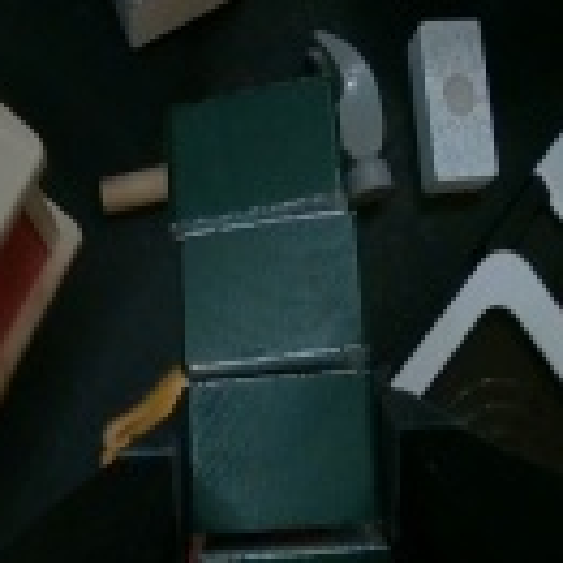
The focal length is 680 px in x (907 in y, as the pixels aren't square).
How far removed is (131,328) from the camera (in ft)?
1.103

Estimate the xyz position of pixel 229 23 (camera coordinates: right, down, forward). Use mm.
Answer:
(-28, -105, 367)

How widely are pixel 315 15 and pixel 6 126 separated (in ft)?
0.626

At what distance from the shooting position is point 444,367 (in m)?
0.324

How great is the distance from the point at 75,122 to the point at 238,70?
8.8 centimetres

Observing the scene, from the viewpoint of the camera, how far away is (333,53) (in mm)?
358

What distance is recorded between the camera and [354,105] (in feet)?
1.153

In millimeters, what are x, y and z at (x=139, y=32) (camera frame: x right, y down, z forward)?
(-72, -94, 340)

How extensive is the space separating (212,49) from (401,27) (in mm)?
105

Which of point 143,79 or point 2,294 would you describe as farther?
point 143,79

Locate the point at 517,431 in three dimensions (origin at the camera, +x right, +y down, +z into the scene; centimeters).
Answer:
(11.3, 5.4, 32.5)

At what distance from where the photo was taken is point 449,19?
0.384 m

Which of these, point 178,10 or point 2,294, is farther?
point 178,10

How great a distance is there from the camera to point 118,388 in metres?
0.331

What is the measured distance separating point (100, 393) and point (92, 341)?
2.0cm

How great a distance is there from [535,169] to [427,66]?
0.073 meters

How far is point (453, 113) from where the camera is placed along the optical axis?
35.9 cm

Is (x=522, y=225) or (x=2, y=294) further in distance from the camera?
(x=522, y=225)

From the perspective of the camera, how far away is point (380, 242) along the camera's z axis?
0.360 m

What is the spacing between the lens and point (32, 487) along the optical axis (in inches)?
12.58

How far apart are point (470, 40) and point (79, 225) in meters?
0.219
